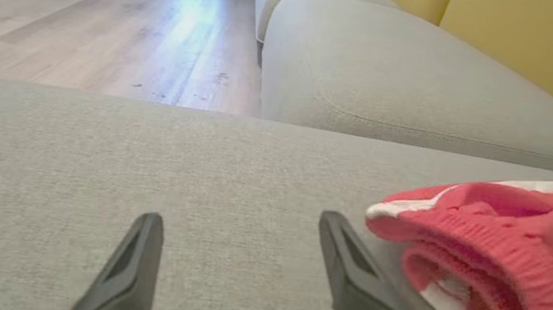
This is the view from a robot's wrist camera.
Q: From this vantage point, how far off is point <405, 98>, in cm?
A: Point <405, 98> sits 61.7 centimeters from the camera.
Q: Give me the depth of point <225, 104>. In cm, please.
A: From the viewpoint of this photo, point <225, 104> is 134.6 centimeters away.
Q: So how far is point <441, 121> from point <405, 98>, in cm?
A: The estimated distance from point <405, 98> to point <441, 121> is 6.1 centimeters.
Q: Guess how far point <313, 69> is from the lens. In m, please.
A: In this image, the depth of point <313, 69> is roughly 0.719 meters.
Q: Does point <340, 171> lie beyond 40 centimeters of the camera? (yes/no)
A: No
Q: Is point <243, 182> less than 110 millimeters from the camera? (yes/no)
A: No
